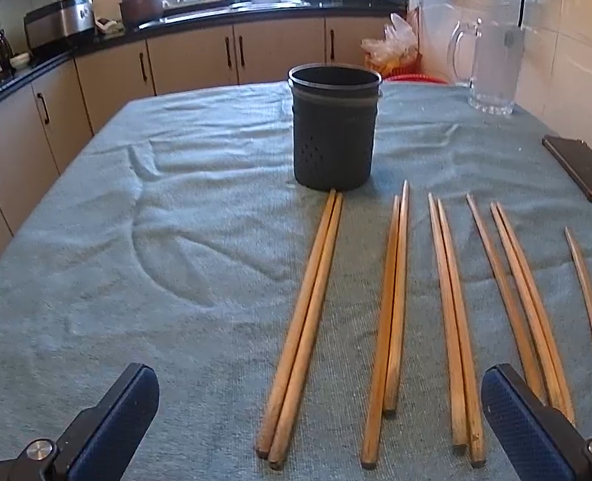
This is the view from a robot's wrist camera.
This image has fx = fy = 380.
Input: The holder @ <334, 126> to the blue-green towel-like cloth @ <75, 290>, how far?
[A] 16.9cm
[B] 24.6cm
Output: [B] 24.6cm
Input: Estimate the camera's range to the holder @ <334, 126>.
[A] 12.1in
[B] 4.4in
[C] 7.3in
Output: [A] 12.1in
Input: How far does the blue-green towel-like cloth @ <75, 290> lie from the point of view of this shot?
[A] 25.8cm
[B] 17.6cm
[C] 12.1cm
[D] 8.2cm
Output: [A] 25.8cm
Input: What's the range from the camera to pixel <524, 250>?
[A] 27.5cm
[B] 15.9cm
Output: [A] 27.5cm
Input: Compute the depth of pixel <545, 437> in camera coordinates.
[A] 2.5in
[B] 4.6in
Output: [A] 2.5in
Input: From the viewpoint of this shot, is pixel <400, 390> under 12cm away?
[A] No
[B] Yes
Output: [A] No
